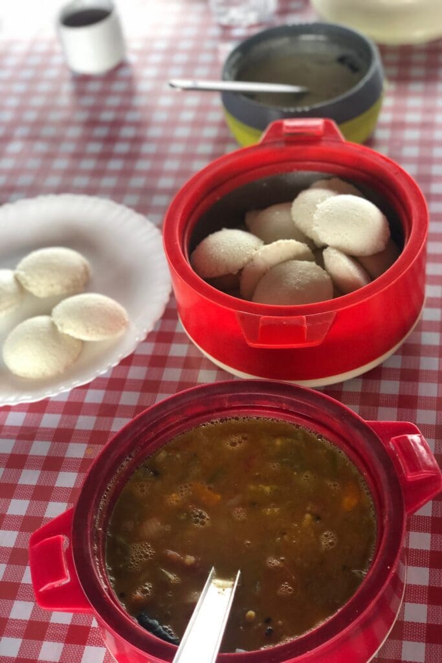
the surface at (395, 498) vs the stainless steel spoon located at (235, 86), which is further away The stainless steel spoon located at (235, 86) is farther.
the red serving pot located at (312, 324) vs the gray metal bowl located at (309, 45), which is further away The gray metal bowl is farther.
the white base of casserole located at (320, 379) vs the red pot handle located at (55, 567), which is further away The white base of casserole is farther.
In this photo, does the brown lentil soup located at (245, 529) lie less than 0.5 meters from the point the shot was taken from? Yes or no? No.
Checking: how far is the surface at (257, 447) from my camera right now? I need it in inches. Somewhere near 34.3 inches.
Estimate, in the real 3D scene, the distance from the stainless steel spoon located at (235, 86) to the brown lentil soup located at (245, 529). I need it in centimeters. About 48.5 centimeters, straight-line.
